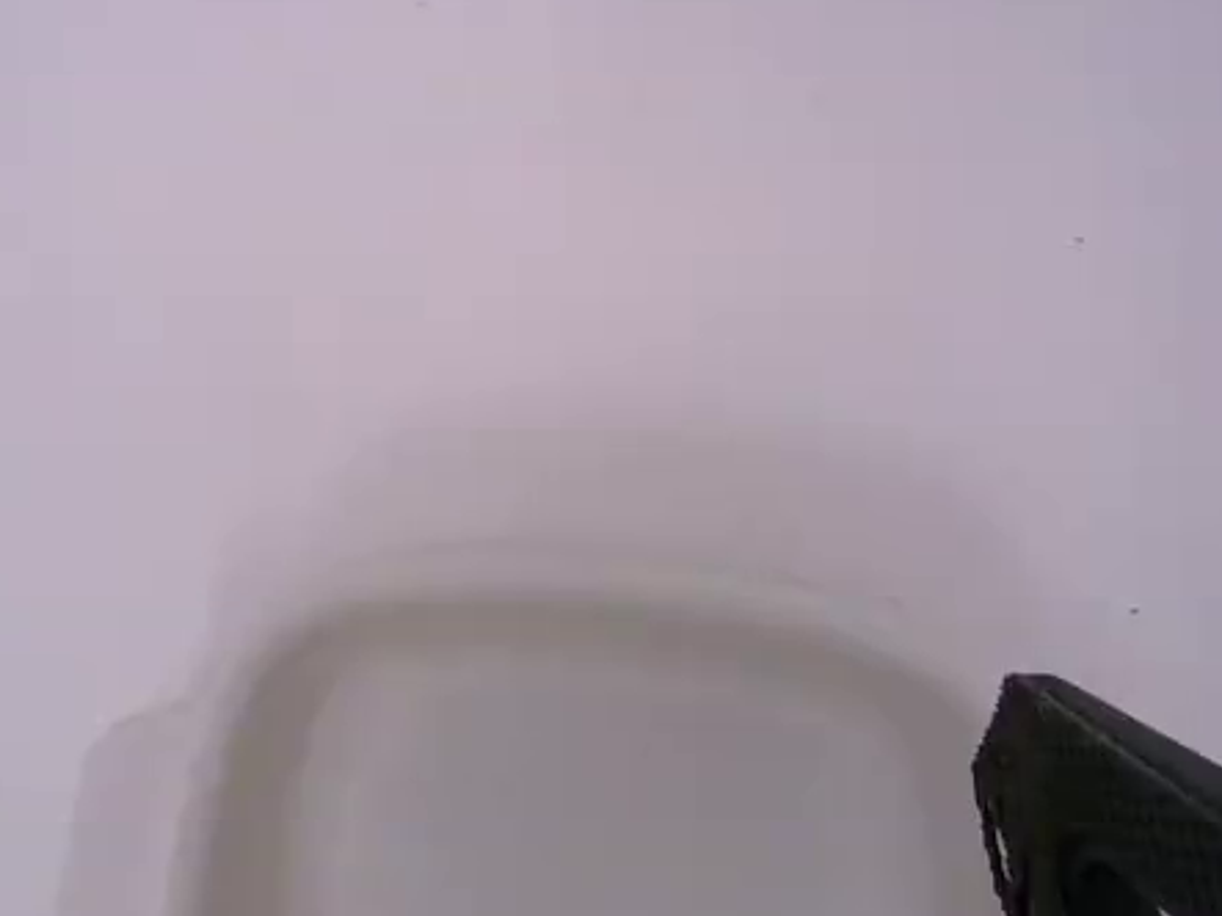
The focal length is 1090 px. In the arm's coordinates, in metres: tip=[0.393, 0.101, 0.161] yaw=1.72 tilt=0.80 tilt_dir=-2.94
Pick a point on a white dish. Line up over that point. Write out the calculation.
White dish: pixel (599, 782)
Where the gripper would land: (516, 739)
Gap right in the image ~ 0.021 m
Gap up in the image ~ -0.010 m
Image right, in the arm's axes = (cos(yaw), sin(yaw)) = (cos(1.72), sin(1.72)) = (-0.149, 0.989)
Image up, in the arm's axes = (-sin(yaw), cos(yaw)) = (-0.989, -0.149)
Move = gap right * image right + gap up * image up = 0.021 * (-0.149, 0.989) + (-0.010) * (-0.989, -0.149) = (0.007, 0.022) m
Goal = tip + move = (0.393, 0.101) + (0.007, 0.022) = (0.400, 0.123) m
Length of the move = sqrt(0.007**2 + 0.022**2) = 0.023 m
Already lined up (within 0.02 m)? 0.023 >= 0.02, so no
